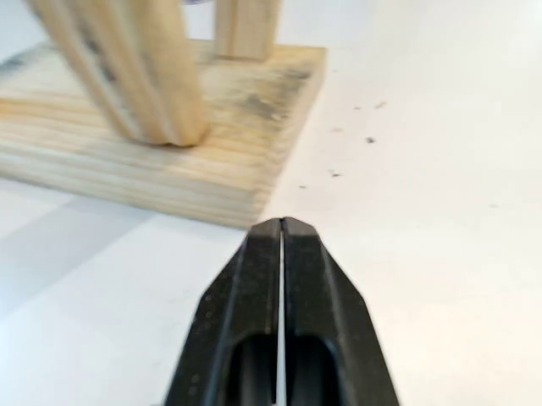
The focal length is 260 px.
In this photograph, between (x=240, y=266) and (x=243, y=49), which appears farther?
(x=243, y=49)

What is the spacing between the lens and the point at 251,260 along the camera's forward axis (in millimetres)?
69

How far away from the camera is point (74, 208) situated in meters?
0.149

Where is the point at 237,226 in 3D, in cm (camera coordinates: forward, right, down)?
(13.4, -1.9, 0.6)

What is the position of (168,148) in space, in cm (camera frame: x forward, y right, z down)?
(13.6, -5.6, -3.6)

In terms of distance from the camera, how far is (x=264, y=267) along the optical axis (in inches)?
2.64

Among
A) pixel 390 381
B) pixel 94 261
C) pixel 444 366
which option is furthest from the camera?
pixel 94 261

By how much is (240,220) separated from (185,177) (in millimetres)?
34

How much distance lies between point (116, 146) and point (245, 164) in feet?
0.234

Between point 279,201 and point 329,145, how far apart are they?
59 millimetres

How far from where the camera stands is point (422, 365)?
3.87 inches

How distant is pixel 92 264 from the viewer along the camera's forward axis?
127 mm

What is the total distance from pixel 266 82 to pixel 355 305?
0.171m

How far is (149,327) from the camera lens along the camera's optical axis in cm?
10.9

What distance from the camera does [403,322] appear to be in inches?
4.19

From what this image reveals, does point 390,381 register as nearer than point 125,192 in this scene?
Yes

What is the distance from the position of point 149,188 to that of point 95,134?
4.8 centimetres

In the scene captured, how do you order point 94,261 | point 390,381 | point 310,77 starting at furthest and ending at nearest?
point 310,77, point 94,261, point 390,381

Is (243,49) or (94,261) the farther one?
(243,49)

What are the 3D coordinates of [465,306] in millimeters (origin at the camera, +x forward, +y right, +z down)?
(109, 81, 39)

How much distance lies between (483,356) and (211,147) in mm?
151

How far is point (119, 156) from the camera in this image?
5.20 inches

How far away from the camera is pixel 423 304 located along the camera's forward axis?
11.0cm
